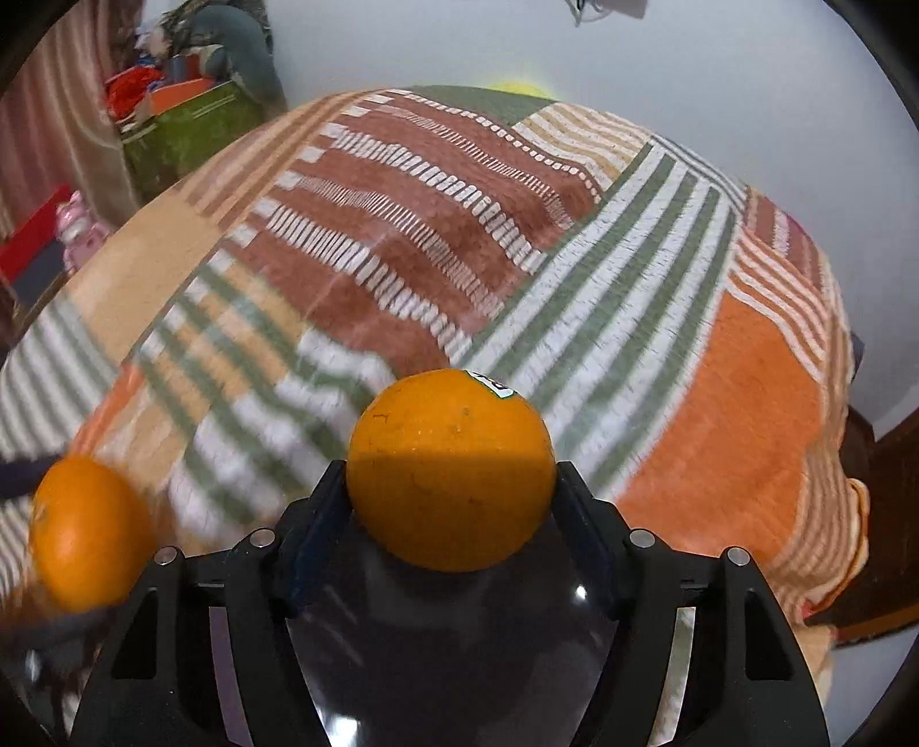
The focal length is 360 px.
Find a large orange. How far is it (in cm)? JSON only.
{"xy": [451, 462], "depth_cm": 7.9}
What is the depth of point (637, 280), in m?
0.17
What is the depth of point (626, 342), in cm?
15.9
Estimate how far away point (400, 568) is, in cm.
11.8
